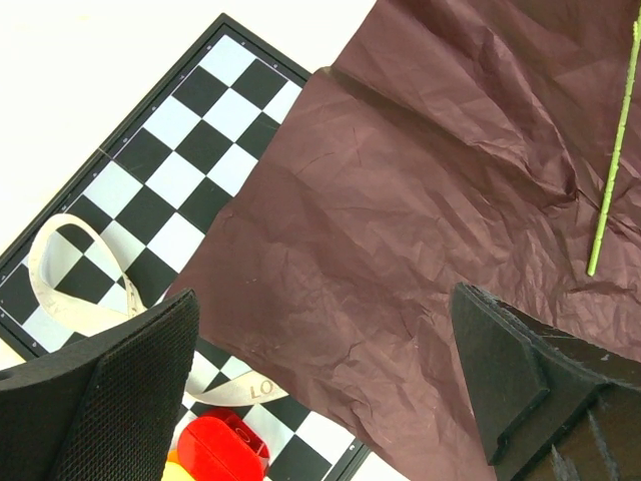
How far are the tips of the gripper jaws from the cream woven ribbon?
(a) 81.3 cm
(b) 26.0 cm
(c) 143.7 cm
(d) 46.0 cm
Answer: b
